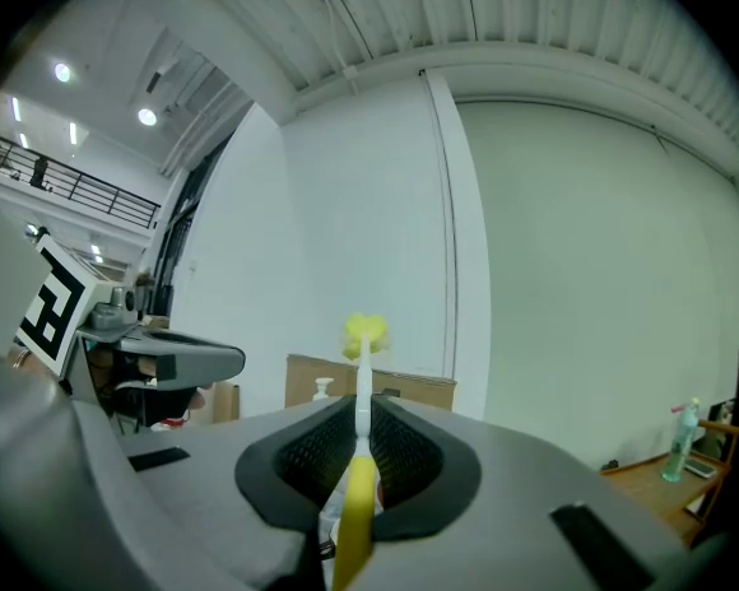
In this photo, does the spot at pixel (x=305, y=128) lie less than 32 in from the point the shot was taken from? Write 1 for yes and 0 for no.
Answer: 0
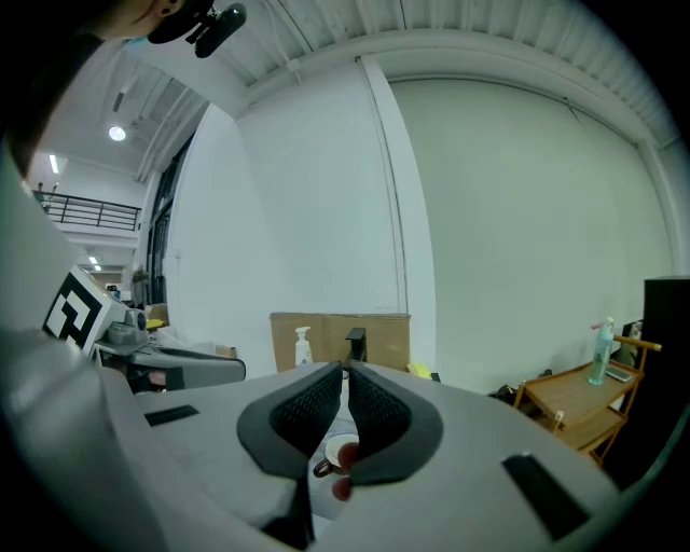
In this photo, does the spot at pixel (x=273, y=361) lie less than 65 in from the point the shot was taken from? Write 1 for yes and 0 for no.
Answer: 1
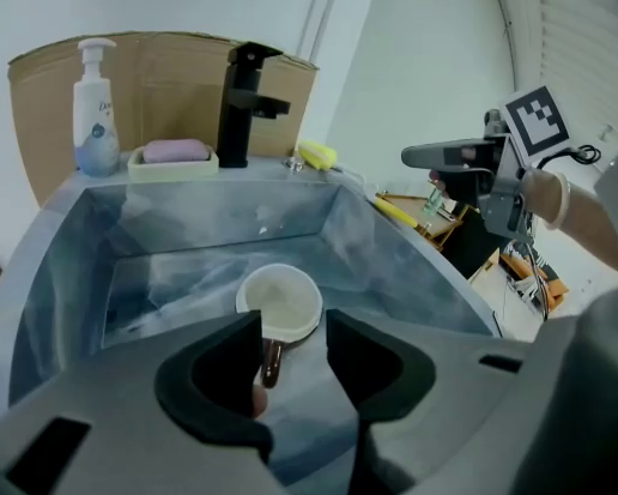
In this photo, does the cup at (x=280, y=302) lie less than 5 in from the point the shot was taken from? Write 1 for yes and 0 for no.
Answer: 0
